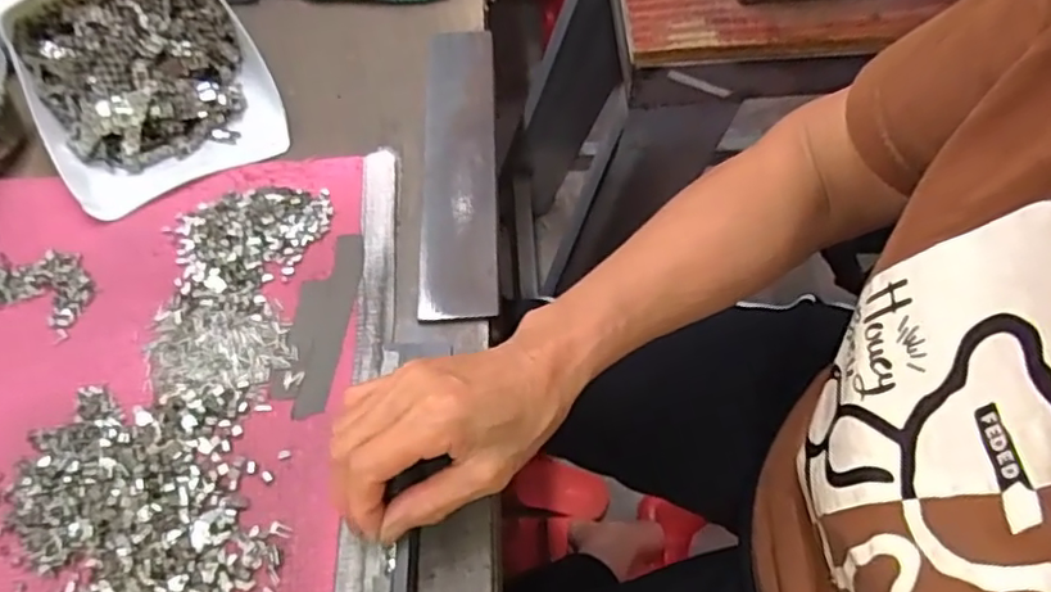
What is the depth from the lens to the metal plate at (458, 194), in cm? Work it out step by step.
Edges: (458, 32), (458, 322)
Real size across the view ≈ 19.9 cm
Size in the image = 322 - 32 = 290 px
Focal length ≈ 720 px
Distance = focal length · real size / size in the image = 720 · 19.9 / 290 = 49.4 cm
